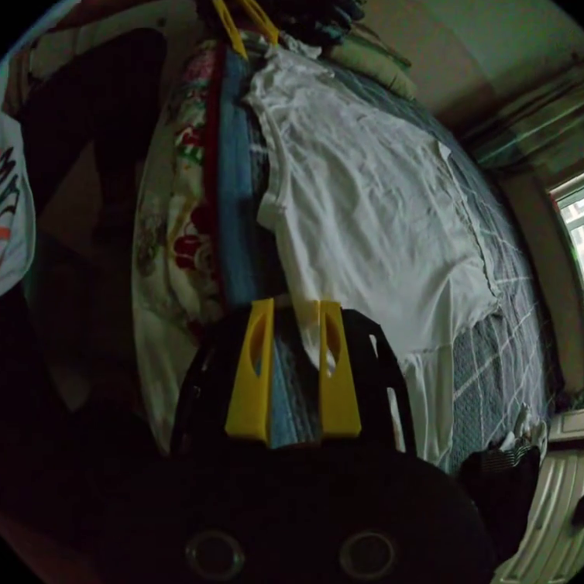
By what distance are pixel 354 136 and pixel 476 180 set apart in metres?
1.311

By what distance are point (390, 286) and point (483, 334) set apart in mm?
454

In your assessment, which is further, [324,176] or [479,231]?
[479,231]

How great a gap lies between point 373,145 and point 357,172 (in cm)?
17.7

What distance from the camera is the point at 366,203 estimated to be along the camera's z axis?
1.257 feet

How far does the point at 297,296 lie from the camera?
25.9 centimetres

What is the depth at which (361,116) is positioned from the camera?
0.512 meters

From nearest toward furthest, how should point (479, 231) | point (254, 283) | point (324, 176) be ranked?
point (254, 283)
point (324, 176)
point (479, 231)

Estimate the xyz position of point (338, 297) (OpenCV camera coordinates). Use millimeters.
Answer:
(63, 6, 289)

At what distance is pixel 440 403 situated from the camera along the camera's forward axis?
0.338 m

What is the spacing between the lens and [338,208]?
0.344m

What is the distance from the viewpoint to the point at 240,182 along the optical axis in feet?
0.951

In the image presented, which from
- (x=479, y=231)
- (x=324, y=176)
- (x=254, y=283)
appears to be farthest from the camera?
(x=479, y=231)

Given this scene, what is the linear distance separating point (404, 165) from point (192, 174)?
563mm

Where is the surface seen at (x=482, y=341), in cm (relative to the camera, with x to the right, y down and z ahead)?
(56.5, 13.9, 47.9)

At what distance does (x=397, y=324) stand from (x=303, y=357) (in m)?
0.182

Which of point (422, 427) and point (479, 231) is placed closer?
point (422, 427)

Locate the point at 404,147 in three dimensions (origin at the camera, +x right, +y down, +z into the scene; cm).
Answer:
(36.1, -48.4, 57.0)

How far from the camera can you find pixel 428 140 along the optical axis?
74.7 cm

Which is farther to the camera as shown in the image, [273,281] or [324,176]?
[324,176]

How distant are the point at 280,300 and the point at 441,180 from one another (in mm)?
809

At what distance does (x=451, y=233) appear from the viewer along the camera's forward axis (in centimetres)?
52.9

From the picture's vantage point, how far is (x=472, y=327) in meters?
0.464
